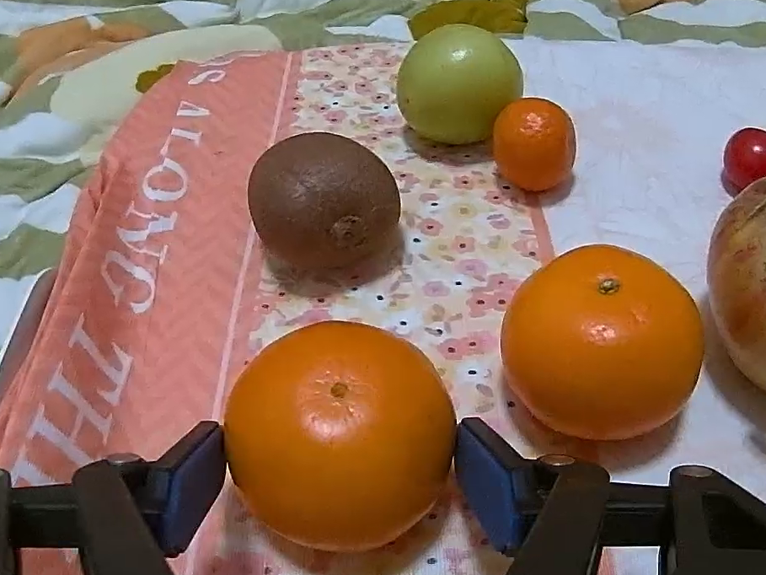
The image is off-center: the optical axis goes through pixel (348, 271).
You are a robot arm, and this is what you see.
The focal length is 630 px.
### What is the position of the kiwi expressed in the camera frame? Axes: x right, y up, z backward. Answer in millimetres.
-6, 30, -203

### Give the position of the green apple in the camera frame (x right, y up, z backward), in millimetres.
47, 85, -243

